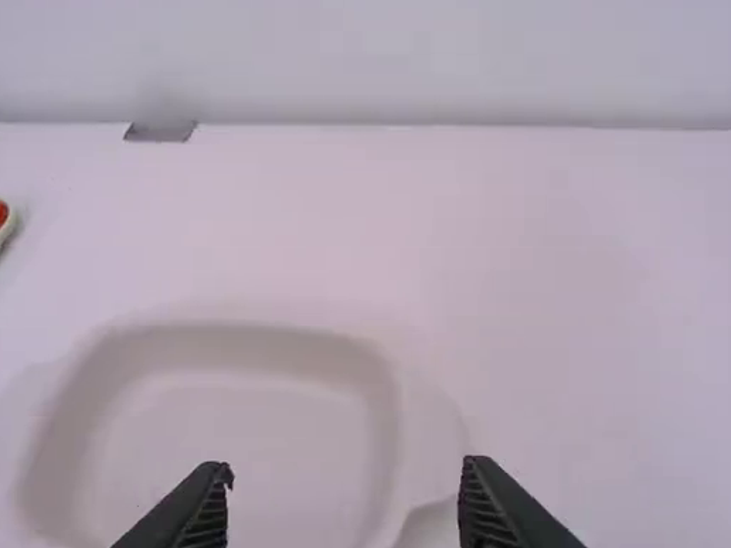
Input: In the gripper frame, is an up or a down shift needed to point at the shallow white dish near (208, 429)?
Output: down
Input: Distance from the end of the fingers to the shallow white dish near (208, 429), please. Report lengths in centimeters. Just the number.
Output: 23.8
